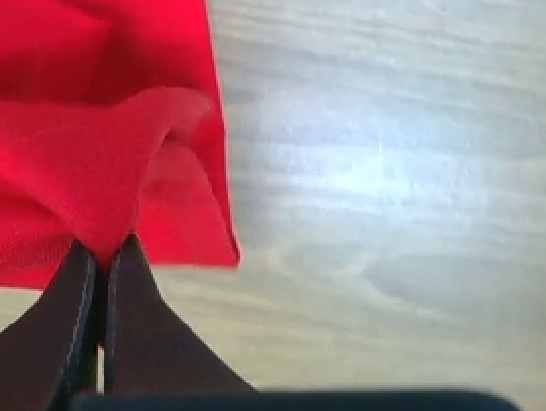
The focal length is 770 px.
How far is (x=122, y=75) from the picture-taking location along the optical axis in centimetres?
28.4

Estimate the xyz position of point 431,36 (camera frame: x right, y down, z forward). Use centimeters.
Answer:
(5.8, -6.3, 29.7)

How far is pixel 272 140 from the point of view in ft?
1.008

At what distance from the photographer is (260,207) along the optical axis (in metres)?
0.319

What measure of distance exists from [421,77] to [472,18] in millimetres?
28

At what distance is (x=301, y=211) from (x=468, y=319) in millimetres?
89

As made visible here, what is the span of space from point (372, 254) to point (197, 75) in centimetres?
10.6

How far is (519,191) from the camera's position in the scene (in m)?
0.327

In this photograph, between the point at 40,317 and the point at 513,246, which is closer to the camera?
the point at 40,317

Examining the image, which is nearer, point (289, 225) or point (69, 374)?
point (69, 374)

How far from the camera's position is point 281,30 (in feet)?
0.949

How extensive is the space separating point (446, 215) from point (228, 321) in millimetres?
101

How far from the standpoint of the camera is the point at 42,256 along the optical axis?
14.3 centimetres

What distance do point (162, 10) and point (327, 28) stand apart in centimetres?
6.2

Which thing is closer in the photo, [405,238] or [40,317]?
[40,317]

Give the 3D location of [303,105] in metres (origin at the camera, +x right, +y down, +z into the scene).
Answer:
(0.011, -0.039, 0.302)

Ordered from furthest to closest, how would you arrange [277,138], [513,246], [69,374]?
[513,246] > [277,138] > [69,374]

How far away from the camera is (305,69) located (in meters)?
0.297

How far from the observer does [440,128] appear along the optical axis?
0.312 m

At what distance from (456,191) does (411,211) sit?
0.019m

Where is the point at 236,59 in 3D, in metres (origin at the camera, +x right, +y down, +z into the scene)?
(-0.014, -0.055, 0.292)

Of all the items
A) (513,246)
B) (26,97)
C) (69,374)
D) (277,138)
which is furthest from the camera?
(513,246)

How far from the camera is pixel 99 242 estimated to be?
0.133 m
